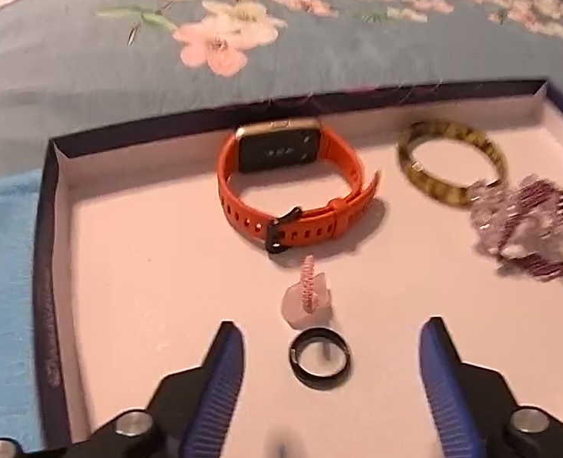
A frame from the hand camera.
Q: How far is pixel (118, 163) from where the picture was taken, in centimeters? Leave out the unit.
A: 21
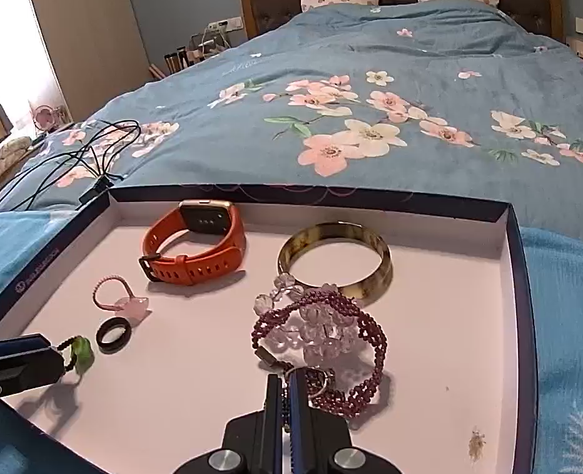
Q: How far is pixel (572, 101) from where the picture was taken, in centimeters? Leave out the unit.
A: 69
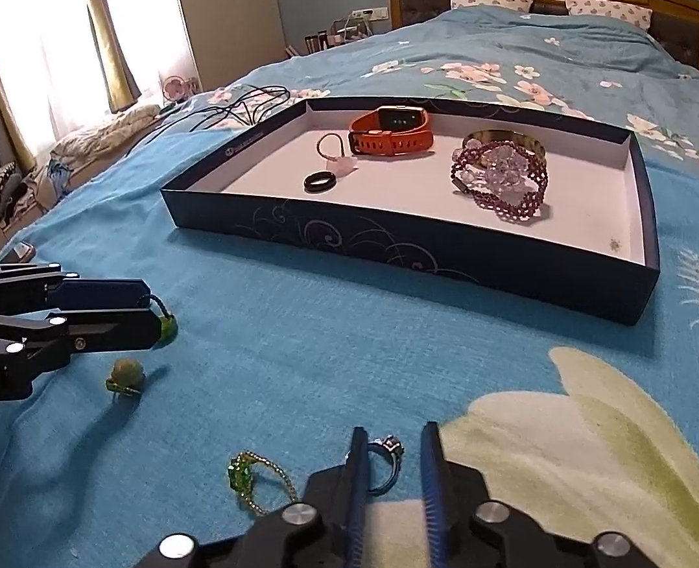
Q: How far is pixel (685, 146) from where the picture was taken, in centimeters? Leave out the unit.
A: 51
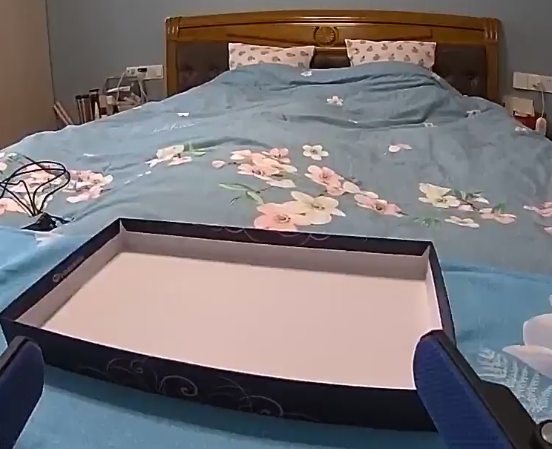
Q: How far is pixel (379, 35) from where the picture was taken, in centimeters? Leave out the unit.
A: 209
